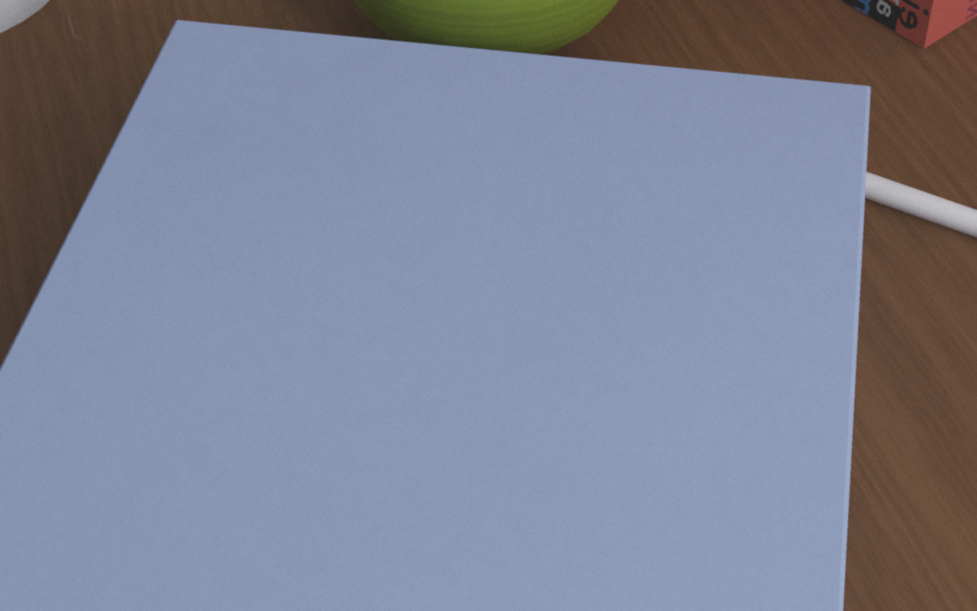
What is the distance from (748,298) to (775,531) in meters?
0.051

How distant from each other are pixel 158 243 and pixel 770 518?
0.406 feet

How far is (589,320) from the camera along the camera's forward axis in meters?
0.306

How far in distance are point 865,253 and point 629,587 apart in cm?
13.9

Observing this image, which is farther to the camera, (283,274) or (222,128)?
(222,128)

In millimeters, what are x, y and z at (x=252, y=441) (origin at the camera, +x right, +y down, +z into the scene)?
(-39, 22, 289)

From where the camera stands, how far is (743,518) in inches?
10.84

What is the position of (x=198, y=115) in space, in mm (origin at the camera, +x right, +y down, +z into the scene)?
(-58, -38, 347)

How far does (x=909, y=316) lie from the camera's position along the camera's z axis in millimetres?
366

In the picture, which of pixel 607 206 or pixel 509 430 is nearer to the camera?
pixel 509 430

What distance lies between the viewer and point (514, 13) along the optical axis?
1.277ft

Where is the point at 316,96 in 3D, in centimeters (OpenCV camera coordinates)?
(-3.5, -4.2, 35.1)

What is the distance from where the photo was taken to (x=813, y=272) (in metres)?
0.313

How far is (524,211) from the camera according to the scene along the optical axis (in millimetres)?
326

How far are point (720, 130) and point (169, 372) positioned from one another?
117 mm

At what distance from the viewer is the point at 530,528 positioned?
275 millimetres

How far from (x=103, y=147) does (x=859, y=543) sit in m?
0.198

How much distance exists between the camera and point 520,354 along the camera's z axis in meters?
0.301

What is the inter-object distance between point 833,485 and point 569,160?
0.291 ft

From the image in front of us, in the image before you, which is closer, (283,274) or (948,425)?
(283,274)

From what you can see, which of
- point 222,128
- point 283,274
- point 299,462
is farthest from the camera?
point 222,128

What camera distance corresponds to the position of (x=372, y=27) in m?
0.439

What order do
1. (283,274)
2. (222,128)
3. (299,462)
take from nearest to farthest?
(299,462)
(283,274)
(222,128)
